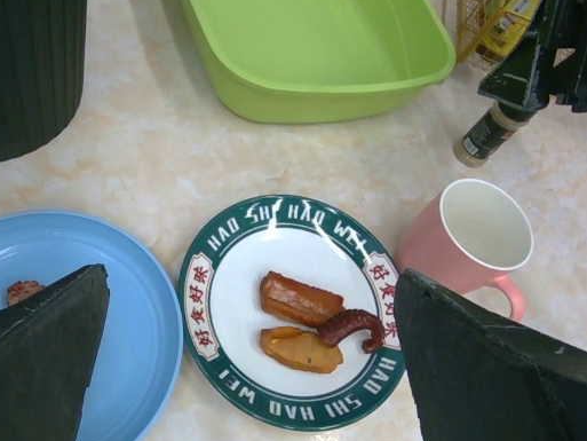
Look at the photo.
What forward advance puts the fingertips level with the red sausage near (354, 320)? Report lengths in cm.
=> 10.6 cm.
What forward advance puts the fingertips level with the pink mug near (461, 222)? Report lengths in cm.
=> 19.4 cm.
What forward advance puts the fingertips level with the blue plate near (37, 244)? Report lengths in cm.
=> 15.1 cm.
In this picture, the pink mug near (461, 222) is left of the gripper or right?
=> Right.
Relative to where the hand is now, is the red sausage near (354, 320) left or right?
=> Right.
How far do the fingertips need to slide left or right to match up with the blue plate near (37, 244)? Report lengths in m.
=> Left: 0.164 m.
